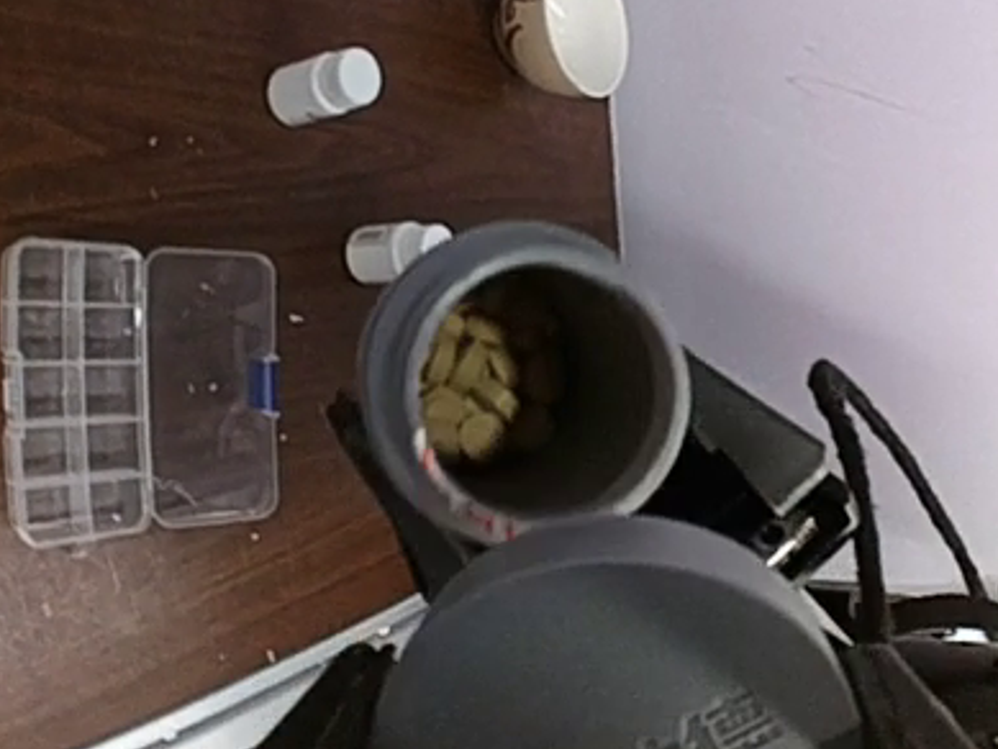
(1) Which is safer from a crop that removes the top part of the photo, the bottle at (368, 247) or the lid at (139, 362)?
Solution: the lid
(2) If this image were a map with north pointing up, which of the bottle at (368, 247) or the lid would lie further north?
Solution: the bottle
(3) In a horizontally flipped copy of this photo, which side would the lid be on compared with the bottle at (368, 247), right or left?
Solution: right
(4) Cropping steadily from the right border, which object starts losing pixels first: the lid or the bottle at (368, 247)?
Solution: the bottle
